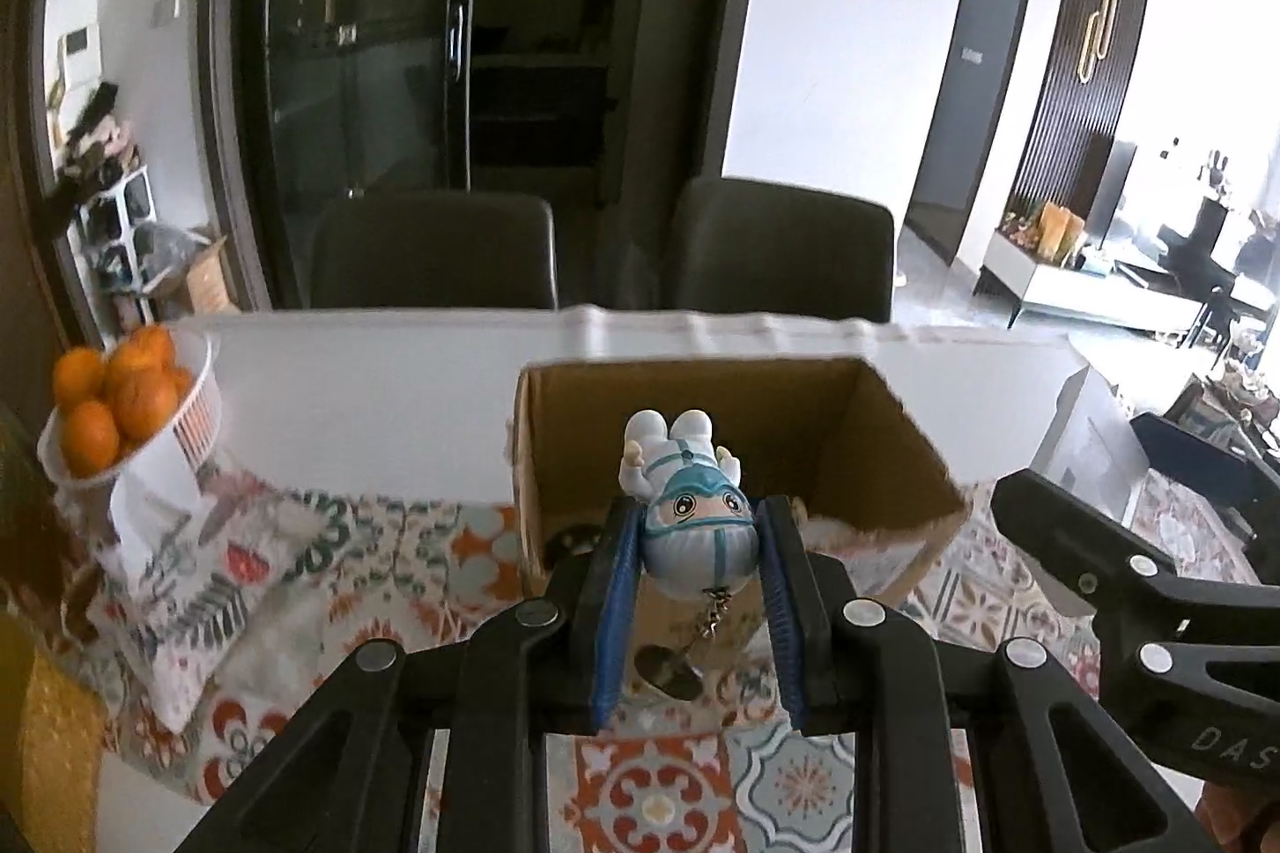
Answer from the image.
The figurine near [702, 542] — depth in inches? Round it.
approx. 4 inches
Compared to 2 inches, is the figurine near [702, 542] wider?
no
Estimate depth: the box near [815, 431]. (in inches) Round it.
approx. 16 inches
